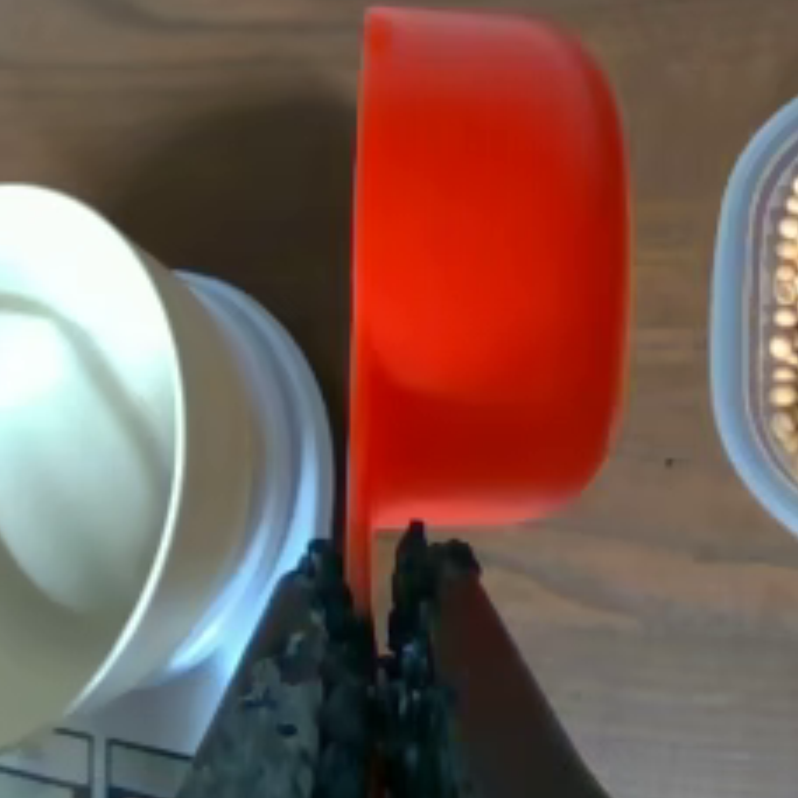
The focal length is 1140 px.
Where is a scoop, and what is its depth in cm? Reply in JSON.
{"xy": [491, 176], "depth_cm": 9.9}
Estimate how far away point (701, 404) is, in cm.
33.4
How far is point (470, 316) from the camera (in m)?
0.096
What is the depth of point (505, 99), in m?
0.103
